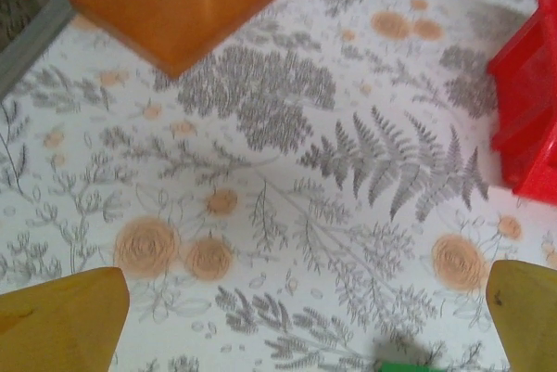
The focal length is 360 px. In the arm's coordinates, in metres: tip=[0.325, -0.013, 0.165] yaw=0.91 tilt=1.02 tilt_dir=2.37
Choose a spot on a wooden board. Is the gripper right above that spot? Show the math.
Wooden board: pixel (153, 1)
Going straight down, the gripper lands at: (262, 333)
Offset right in the image ≈ -0.110 m
Offset up in the image ≈ 0.257 m
Image right, in the arm's axes = (cos(yaw), sin(yaw)) = (cos(0.91), sin(0.91)) = (0.614, 0.790)
Image up, in the arm's axes = (-sin(yaw), cos(yaw)) = (-0.790, 0.614)
Move = offset right × image right + offset up × image up = -0.110 × (0.614, 0.790) + 0.257 × (-0.790, 0.614) = (-0.271, 0.071) m
Target = tip + move = (0.325, -0.013) + (-0.271, 0.071) = (0.054, 0.058) m
Length of the move = √((-0.271)² + 0.071²) = 0.280 m
Lined up (within 0.02 m)? 0.280 ≥ 0.02, so no
